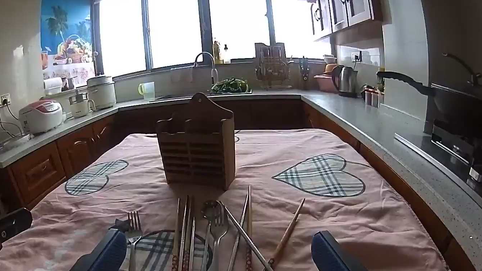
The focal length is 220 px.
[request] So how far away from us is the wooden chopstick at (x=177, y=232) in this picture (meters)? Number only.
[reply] 0.326
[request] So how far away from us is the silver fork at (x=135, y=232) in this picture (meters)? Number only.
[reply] 0.334
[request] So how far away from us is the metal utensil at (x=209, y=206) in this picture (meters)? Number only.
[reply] 0.367
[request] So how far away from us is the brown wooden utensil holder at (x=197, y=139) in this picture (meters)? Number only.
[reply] 0.420
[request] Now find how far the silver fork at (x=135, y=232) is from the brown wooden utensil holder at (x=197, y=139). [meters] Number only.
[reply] 0.204
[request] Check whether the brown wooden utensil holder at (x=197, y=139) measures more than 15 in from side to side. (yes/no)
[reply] No.
